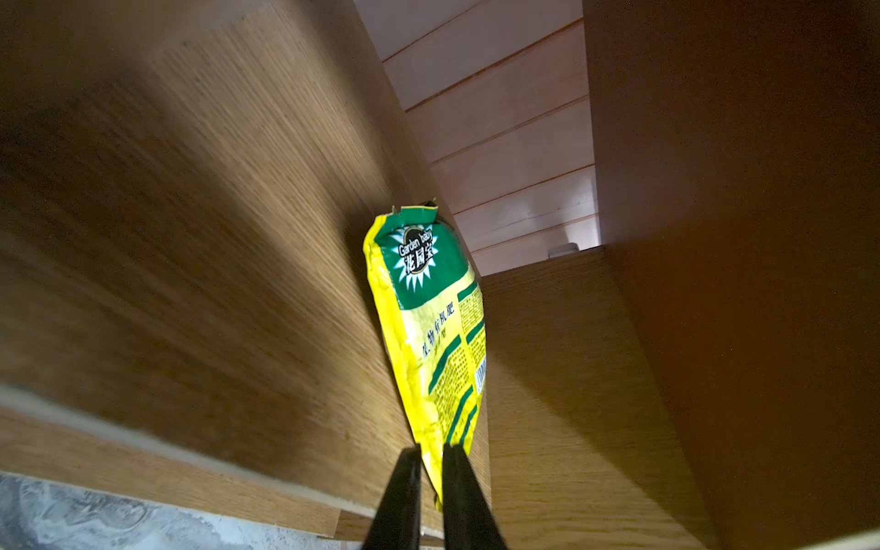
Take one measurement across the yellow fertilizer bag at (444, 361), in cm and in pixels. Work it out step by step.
Real span ≈ 14.0 cm
Edges: (404, 206), (468, 453)
Span in pixels = √((468 - 404)² + (453 - 206)²) = 255 px
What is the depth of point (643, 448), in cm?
22.5
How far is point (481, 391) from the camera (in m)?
0.211
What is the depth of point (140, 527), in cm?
18.4
